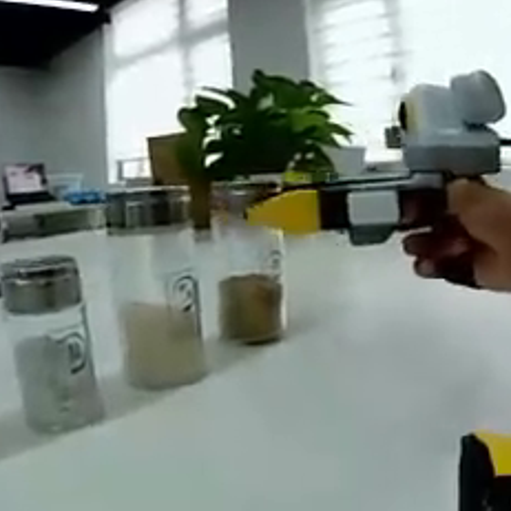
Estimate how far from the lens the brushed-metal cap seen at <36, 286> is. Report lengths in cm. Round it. 22 centimeters or so.
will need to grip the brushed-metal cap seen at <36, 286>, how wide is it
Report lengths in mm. About 28 millimeters across.
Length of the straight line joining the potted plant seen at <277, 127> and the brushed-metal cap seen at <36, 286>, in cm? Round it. approx 80 centimeters
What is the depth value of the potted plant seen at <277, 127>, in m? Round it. Maybe 0.95 meters.
